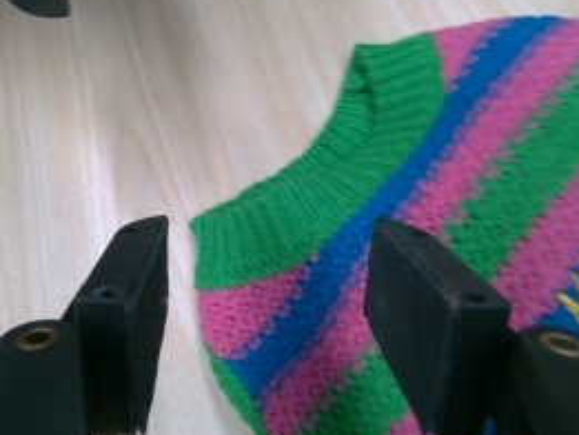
how far past the spot at pixel [466, 367] is the spot at pixel [367, 247], depth-wise
(in millimeters) -> 70 mm
Which is at a greater distance from the camera, the spot at pixel [29, 65] or the green collar at [329, 163]? -> the spot at pixel [29, 65]
Out of the spot at pixel [316, 373] and the spot at pixel [176, 251], which one is the farther away? -> the spot at pixel [176, 251]
What's the front-to-back distance from the spot at pixel [444, 196] to the spot at pixel [196, 189], relative to the camera, in millimeters? -> 26 mm
Between the spot at pixel [466, 367] and the green collar at [329, 163], what's the distance, in millimeters? -> 106 mm
Find the distance between the spot at pixel [316, 373] and the spot at pixel [176, 251]. (in millimeters) -> 64 mm
how far apart the spot at pixel [196, 189] and the spot at pixel [367, 247]
(in millimeters) -> 68 mm
